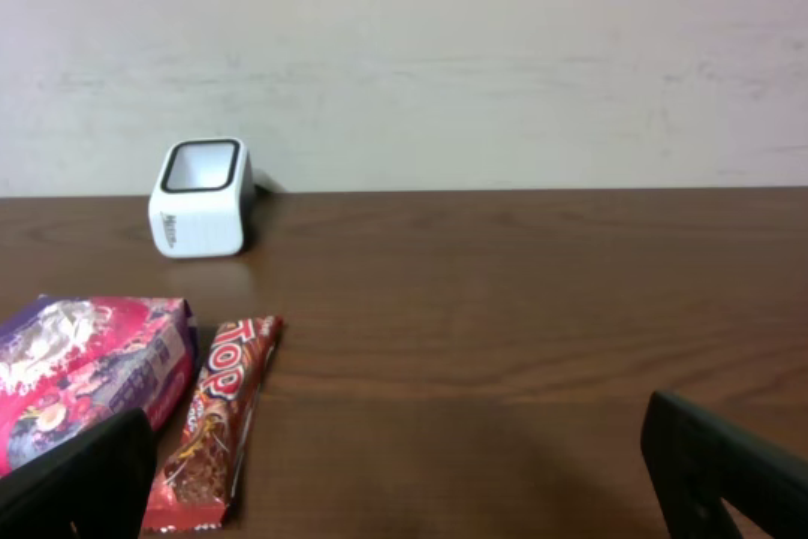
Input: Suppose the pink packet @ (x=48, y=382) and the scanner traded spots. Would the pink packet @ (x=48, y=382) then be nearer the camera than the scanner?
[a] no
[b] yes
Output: [a] no
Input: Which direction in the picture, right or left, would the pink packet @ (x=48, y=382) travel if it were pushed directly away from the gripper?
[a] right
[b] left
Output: [b] left
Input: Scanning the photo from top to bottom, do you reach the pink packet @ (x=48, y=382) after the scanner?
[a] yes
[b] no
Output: [a] yes
